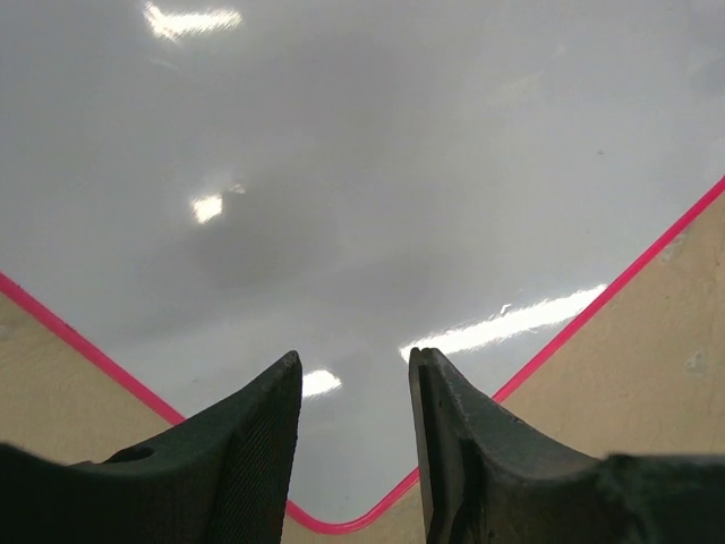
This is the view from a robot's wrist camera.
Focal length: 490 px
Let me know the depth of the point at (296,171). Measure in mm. approx. 196 millimeters
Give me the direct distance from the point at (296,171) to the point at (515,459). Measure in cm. approx. 15.0 centimeters
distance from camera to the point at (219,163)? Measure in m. approx. 0.191 meters
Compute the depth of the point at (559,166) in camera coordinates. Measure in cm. approx. 21.0 centimeters
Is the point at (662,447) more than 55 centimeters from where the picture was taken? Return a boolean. false
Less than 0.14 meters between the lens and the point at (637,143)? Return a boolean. false
